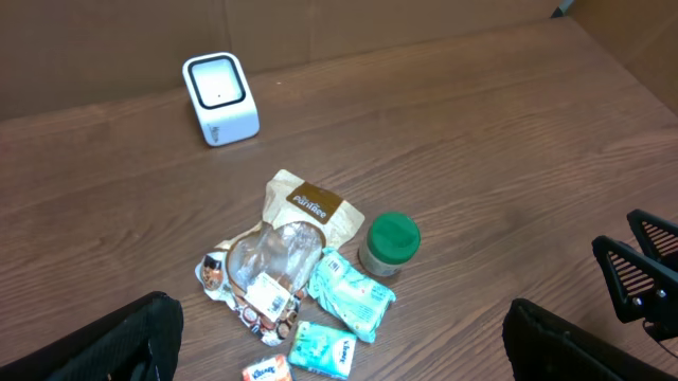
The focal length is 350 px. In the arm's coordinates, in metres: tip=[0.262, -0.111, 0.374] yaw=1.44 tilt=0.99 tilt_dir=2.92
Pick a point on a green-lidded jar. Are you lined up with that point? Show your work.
Green-lidded jar: at (389, 247)
Spot straight below the gripper: (293, 372)
Error right in the image ~ 0.106 m
Error up in the image ~ 0.140 m
Image right, in the arm's axes = (cos(yaw), sin(yaw)) = (cos(1.44), sin(1.44)) = (0.130, 0.991)
Image up, in the arm's axes = (-sin(yaw), cos(yaw)) = (-0.991, 0.130)
Move = error right * image right + error up * image up = 0.106 * (0.130, 0.991) + 0.140 * (-0.991, 0.130) = (-0.125, 0.123) m
New position = tip + move = (0.262, -0.111) + (-0.125, 0.123) = (0.137, 0.012) m
Distance to move = sqrt((-0.125)**2 + 0.123**2) = 0.175 m
Lined up (within 0.02 m)? 0.175 >= 0.02, so no
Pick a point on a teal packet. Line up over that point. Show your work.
Teal packet: at (352, 295)
Spot straight below the gripper: (293, 372)
Error right in the image ~ 0.069 m
Error up in the image ~ 0.092 m
Image right, in the arm's axes = (cos(yaw), sin(yaw)) = (cos(1.44), sin(1.44)) = (0.130, 0.991)
Image up, in the arm's axes = (-sin(yaw), cos(yaw)) = (-0.991, 0.130)
Move = error right * image right + error up * image up = 0.069 * (0.130, 0.991) + 0.092 * (-0.991, 0.130) = (-0.082, 0.080) m
New position = tip + move = (0.262, -0.111) + (-0.082, 0.080) = (0.180, -0.031) m
Distance to move = sqrt((-0.082)**2 + 0.080**2) = 0.115 m
Already lined up (within 0.02 m)? 0.115 >= 0.02, so no
